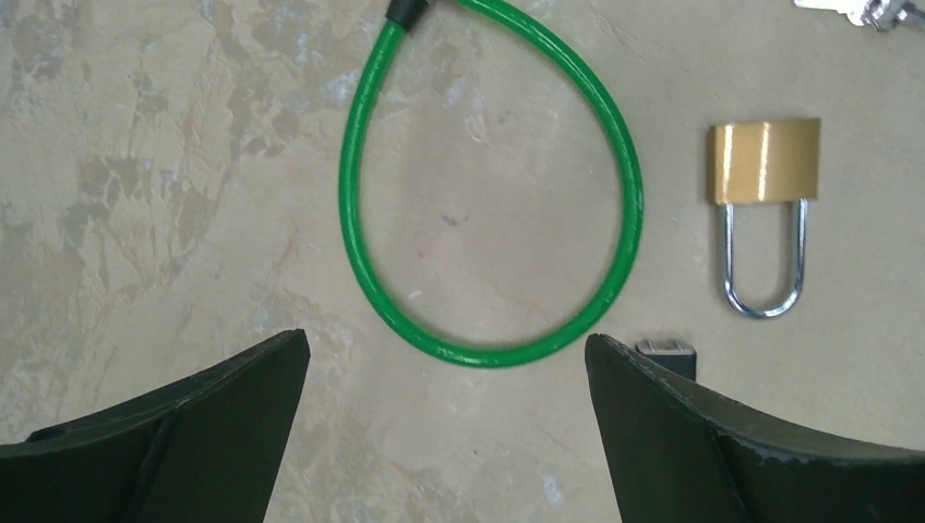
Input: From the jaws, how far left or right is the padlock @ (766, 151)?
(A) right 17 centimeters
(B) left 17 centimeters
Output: A
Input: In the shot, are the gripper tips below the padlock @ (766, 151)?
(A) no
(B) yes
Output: B
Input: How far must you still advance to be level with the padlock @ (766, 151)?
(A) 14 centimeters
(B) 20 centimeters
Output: A
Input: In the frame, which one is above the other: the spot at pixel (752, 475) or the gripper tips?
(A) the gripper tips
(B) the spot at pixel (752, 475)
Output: A
